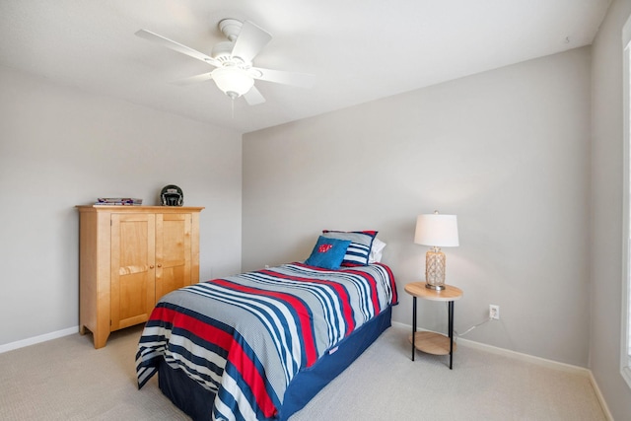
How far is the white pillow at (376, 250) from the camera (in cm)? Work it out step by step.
Endpoints: (378, 237), (372, 263)
Physical size ≈ 28.6 cm
Size in the image = √((378 - 372)² + (263 - 237)²) = 27 px
Focal length ≈ 290 px
Depth = focal length · physical size / size in the image = 290 · 28.6 / 27 = 307.2 cm
